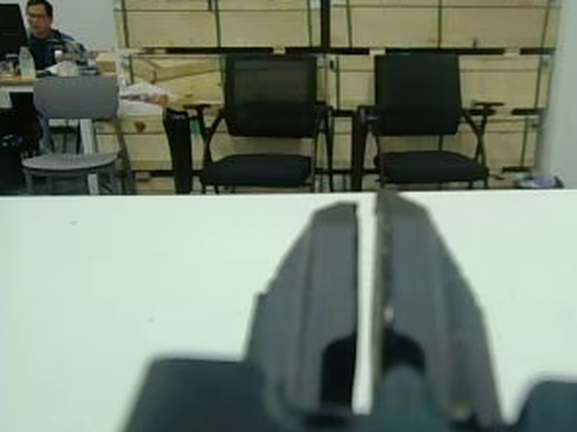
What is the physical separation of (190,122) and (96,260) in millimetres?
1960

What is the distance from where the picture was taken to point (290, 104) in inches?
95.24

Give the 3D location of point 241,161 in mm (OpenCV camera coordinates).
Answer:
(-184, -216, 2372)

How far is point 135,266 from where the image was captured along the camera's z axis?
1.539 feet

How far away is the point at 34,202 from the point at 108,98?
196.4 cm

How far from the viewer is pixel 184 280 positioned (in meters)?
0.433

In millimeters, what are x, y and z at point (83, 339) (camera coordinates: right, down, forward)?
(-119, 73, 349)

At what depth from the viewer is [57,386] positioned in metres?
0.300

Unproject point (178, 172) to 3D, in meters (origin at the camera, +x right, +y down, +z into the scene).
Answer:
(-0.427, -0.166, 2.372)

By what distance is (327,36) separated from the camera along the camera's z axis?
8.535 ft

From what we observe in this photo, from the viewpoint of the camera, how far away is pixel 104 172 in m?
2.419

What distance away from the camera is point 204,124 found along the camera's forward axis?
2.494 meters

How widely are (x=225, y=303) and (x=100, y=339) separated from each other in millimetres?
80

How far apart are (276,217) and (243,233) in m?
0.062

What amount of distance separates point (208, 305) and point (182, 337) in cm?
4.6

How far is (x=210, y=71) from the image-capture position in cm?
275.1

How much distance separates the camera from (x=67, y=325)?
370mm
